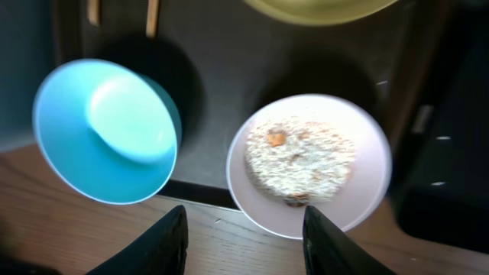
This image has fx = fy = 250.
Out of the black tray @ column 231, row 59 and the light-blue bowl @ column 118, row 176, the one positioned farther from the gripper's fingertips is the light-blue bowl.
between the yellow plate @ column 313, row 12 and the white bowl @ column 279, row 218, the one closer to the fingertips is the white bowl.
